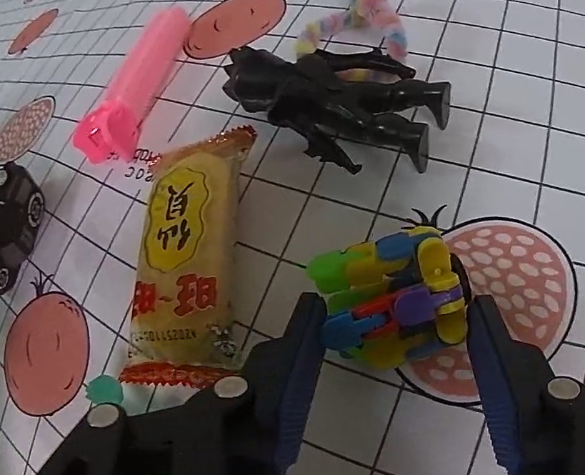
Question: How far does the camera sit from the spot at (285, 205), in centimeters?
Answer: 17.9 cm

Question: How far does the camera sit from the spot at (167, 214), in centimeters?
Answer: 16.2 cm

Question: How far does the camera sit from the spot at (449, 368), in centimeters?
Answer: 13.3 cm

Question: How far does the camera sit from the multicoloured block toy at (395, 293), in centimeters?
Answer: 11.3 cm

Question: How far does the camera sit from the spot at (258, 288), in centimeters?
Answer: 16.7 cm

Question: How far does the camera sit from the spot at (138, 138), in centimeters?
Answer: 22.6 cm

